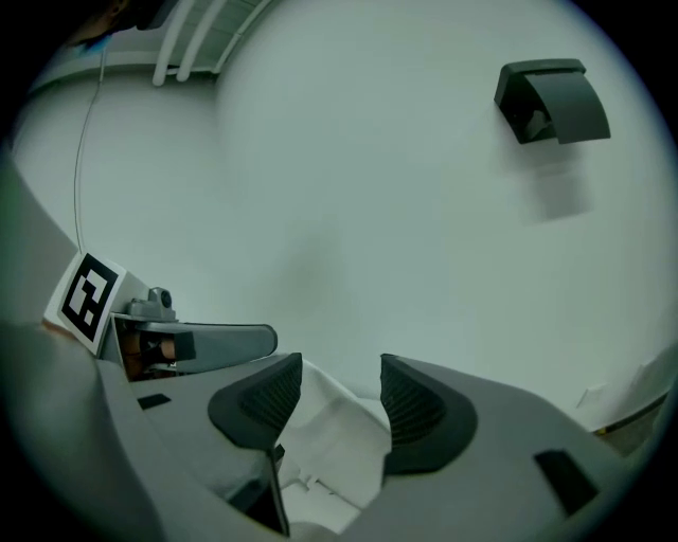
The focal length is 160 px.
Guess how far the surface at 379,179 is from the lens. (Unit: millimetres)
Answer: Its depth is about 316 millimetres.
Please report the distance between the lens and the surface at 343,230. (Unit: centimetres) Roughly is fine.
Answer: Roughly 41 centimetres from the viewpoint.
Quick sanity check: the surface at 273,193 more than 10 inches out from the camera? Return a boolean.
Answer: true
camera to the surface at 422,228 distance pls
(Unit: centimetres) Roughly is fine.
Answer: Maybe 30 centimetres.
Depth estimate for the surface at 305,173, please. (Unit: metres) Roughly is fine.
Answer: Somewhere near 0.42 metres.
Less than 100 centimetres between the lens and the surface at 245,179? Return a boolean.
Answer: true
